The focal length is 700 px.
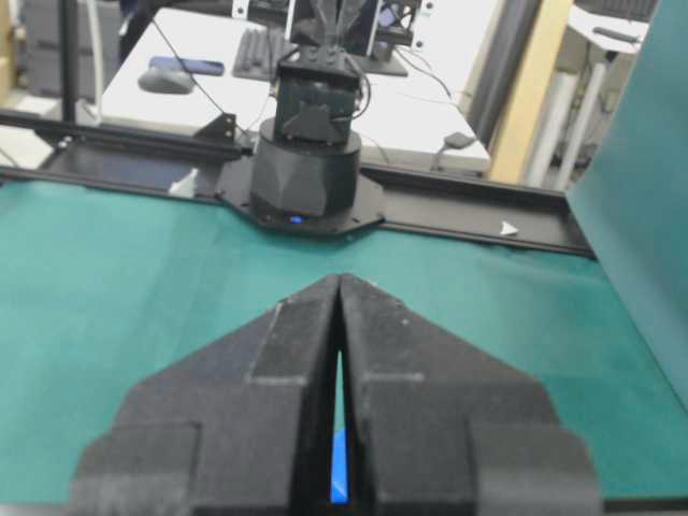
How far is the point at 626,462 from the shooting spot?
0.539 metres

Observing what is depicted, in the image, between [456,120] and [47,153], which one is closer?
[47,153]

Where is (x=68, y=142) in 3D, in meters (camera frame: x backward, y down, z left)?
(-0.858, -0.155, 0.334)

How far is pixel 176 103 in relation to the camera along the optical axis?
1.091 m

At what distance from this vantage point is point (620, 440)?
1.837 ft

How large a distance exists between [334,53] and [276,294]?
0.242m

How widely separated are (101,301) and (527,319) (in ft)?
1.312

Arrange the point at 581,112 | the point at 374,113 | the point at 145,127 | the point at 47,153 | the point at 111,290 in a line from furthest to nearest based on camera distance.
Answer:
the point at 581,112 > the point at 374,113 > the point at 145,127 > the point at 47,153 > the point at 111,290

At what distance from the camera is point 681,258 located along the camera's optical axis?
2.198 feet

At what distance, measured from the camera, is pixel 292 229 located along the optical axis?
0.742 meters

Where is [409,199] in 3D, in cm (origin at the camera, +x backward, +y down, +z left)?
(-87.9, -8.7, -8.7)

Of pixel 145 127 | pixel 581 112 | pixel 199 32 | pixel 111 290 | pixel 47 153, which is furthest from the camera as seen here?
pixel 581 112

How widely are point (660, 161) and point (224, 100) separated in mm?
692

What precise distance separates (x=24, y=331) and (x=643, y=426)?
0.507 meters

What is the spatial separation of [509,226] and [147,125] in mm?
537

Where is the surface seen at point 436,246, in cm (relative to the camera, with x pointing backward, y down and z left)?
(-78.9, -2.4, -11.0)

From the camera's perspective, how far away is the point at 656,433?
575mm

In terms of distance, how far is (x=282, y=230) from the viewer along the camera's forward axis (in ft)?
2.434

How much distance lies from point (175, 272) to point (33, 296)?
125mm

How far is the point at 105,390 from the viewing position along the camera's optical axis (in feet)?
1.668

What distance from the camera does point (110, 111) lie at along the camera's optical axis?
3.337 feet

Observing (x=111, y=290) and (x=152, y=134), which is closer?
(x=111, y=290)

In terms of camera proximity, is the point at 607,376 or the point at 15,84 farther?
the point at 15,84
